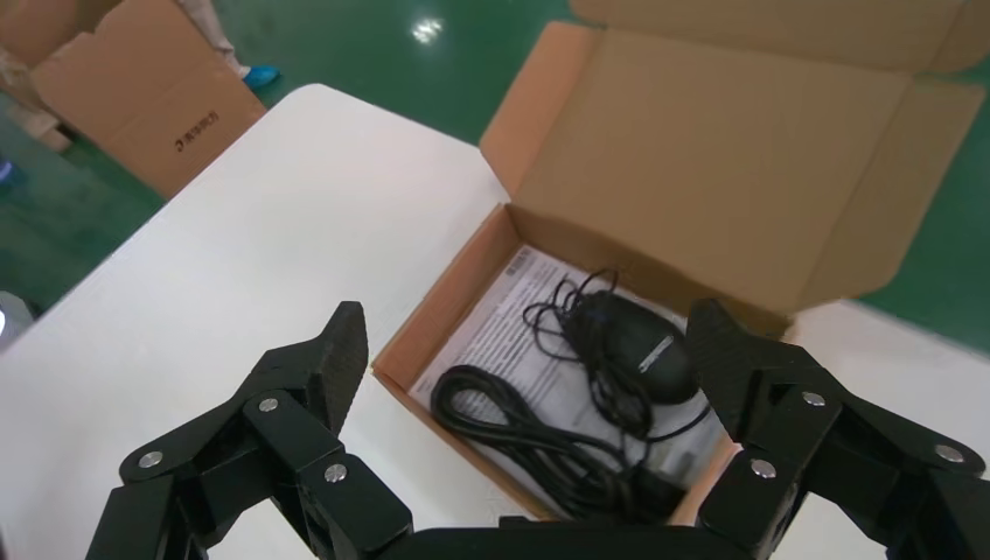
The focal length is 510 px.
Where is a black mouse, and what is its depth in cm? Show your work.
Position in the image: (645, 343)
Opposite edges: (583, 296), (697, 390)
Apparent size = sqrt((697 - 583)^2 + (390 - 296)^2) = 148 px
Real size ≈ 9.2 cm
Distance from the camera = focal length * real size / apparent size = 510 * 9.2 / 148 = 31.7 cm
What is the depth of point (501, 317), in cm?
38.5
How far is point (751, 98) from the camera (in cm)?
31.7
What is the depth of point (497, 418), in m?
0.35
